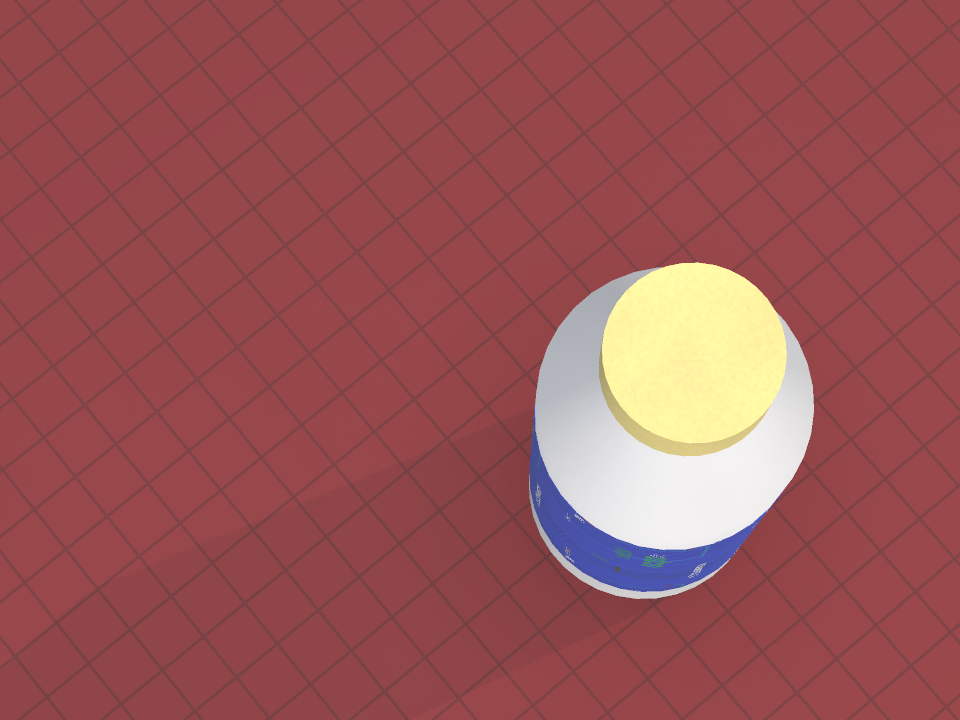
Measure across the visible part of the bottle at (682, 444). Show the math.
Real size ≈ 4.9 cm
Endpoints: (550, 342), (767, 510)
Size in pixels = √((767 - 550)² + (510 - 342)²) = 274 px
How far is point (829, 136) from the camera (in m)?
0.558
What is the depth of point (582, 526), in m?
0.464
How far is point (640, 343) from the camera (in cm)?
40.1
